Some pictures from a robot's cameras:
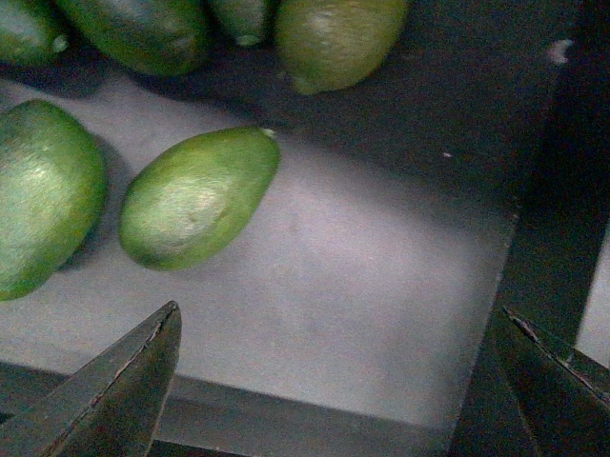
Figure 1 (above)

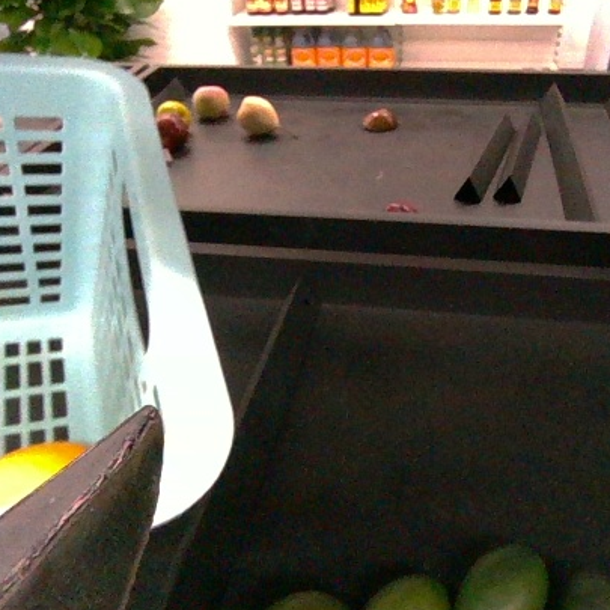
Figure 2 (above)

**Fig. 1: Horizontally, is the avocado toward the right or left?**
Left.

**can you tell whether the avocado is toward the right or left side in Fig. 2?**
Right.

